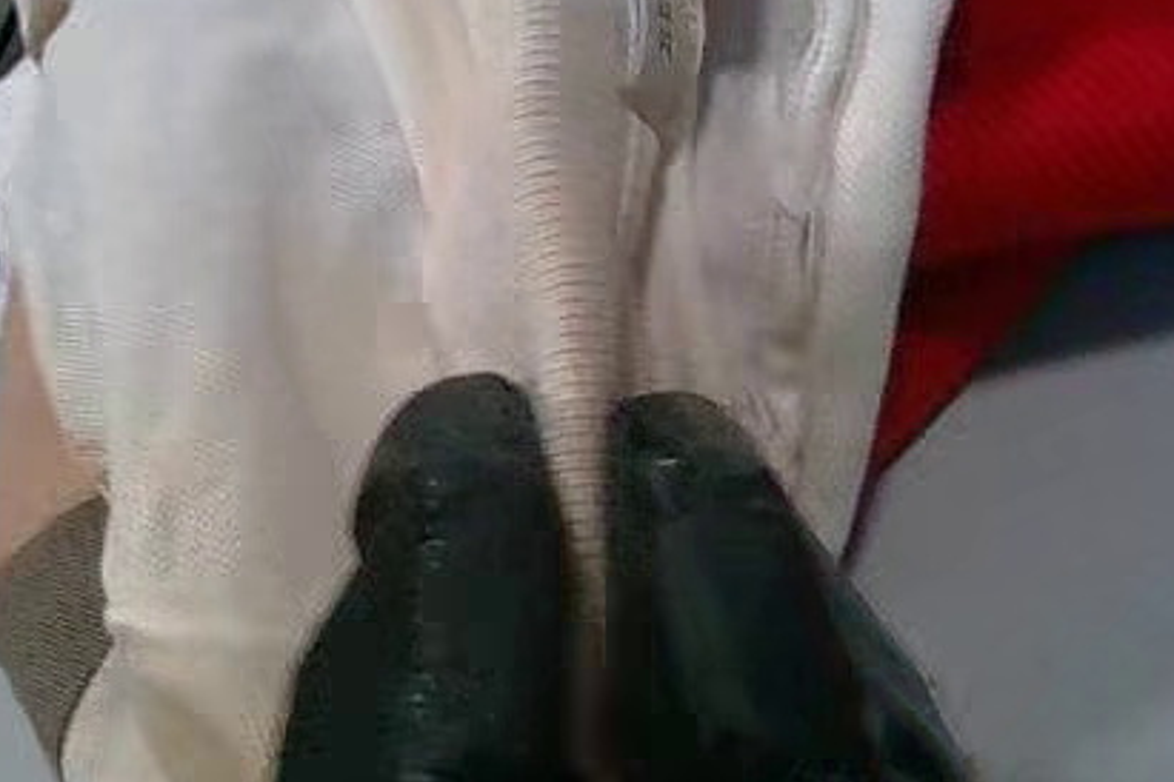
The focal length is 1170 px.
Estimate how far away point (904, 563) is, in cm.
12.1
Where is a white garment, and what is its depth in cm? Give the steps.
Location: (384, 132)
Endpoints: (32, 316), (892, 316)
Apparent size = 892 - 32 = 860 px
Real size ≈ 10.2 cm
Depth = focal length * real size / apparent size = 1170 * 10.2 / 860 = 13.9 cm
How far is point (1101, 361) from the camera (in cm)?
11.5
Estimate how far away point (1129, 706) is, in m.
0.102
